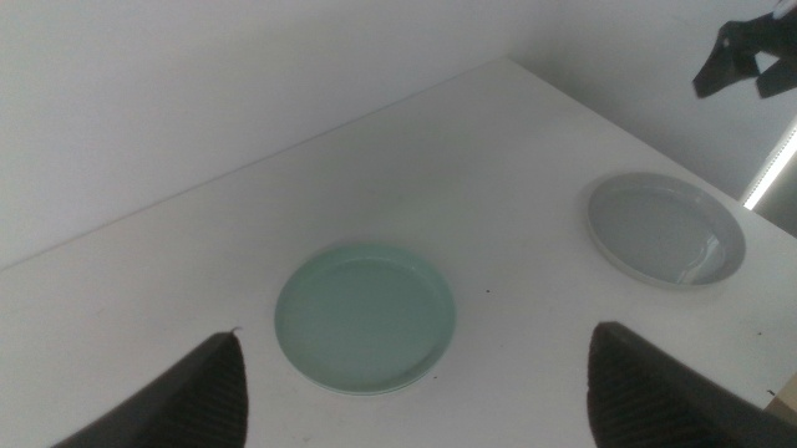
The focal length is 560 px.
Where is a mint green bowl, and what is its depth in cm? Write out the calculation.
Position in the image: (366, 315)
Edges: (275, 319), (455, 319)
Span in the image = 455 − 275 = 180 px
Physical span ≈ 18.5 cm
Depth = focal length × physical span ÷ span in the image = 560 × 18.5 ÷ 180 = 57.6 cm
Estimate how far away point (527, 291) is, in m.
0.624
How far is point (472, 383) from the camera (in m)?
0.548
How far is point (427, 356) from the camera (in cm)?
55.7
